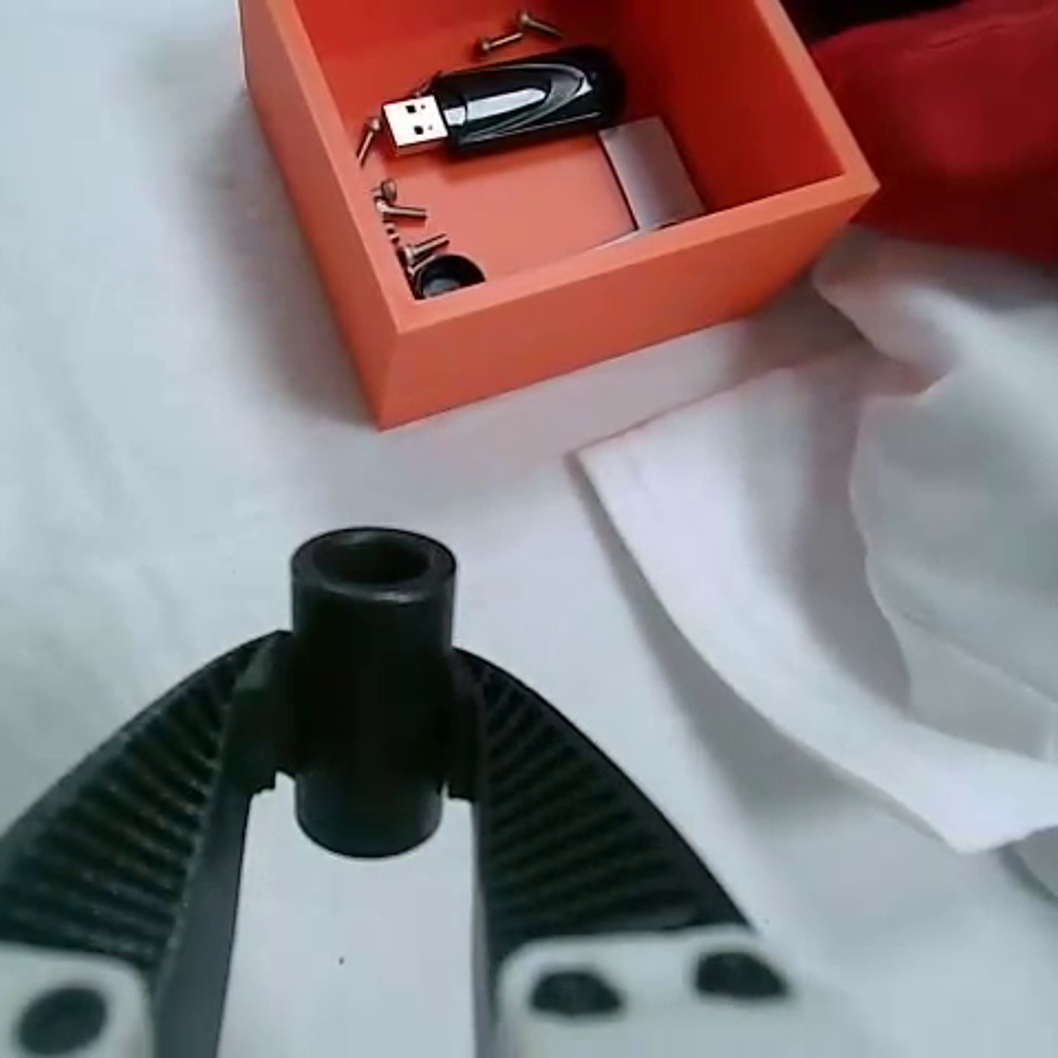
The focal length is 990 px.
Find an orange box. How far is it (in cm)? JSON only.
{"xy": [624, 309], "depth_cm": 21.2}
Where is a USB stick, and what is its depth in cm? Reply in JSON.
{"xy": [503, 100], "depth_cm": 24.1}
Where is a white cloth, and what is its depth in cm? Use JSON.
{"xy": [955, 640], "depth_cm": 20.2}
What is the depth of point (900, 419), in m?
0.205
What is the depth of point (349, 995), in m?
0.196
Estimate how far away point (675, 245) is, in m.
0.192
